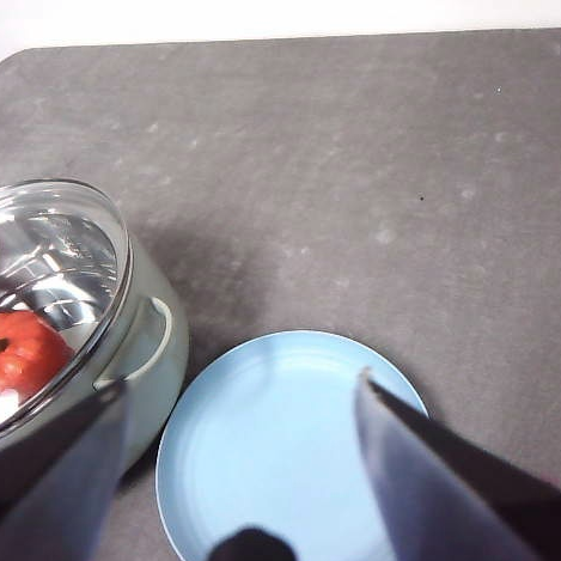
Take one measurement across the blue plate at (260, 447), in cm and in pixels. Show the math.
Physical size ≈ 15.5 cm
Edges: (290, 331), (290, 543)
Size in pixels = 543 - 331 = 212 px
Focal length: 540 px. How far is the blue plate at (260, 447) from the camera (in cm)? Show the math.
Distance from the camera = focal length × physical size / size in pixels = 540 × 15.5 / 212 = 39.5 cm
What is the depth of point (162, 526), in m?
0.398
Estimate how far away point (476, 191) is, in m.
0.501
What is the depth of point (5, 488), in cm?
7.8
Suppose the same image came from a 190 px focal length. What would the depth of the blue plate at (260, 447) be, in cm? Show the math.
Distance from the camera = focal length × physical size / size in pixels = 190 × 15.5 / 212 = 13.9 cm
